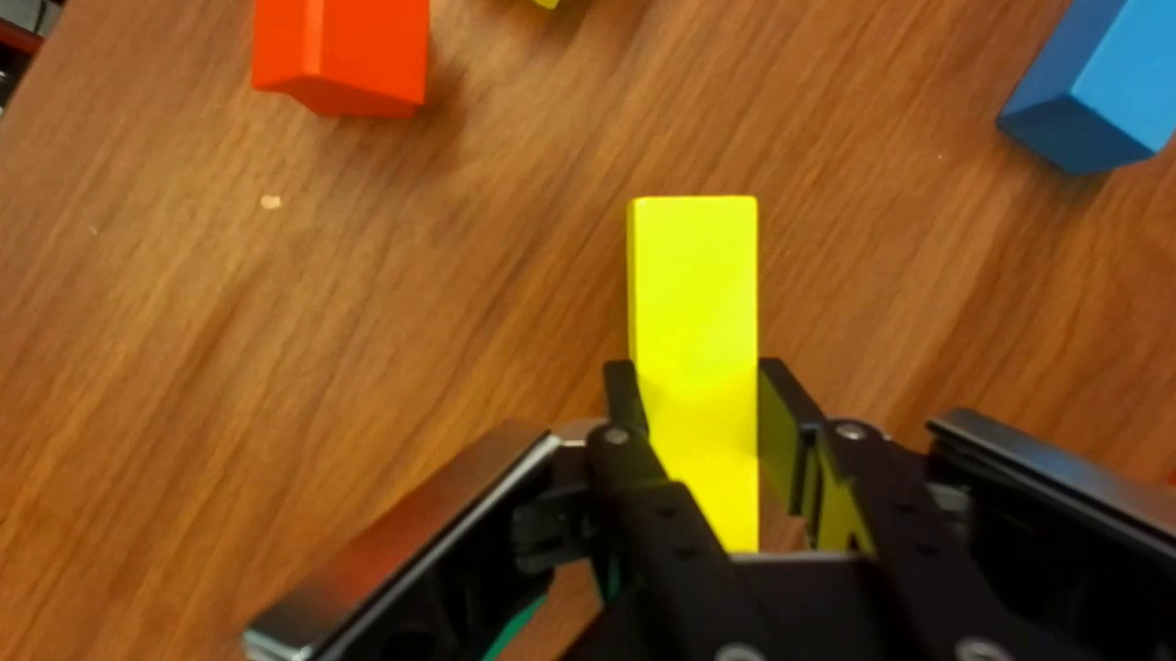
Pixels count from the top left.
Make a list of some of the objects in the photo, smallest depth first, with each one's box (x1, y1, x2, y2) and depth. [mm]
- orange block: [252, 0, 429, 117], 135 mm
- blue block: [997, 0, 1176, 174], 163 mm

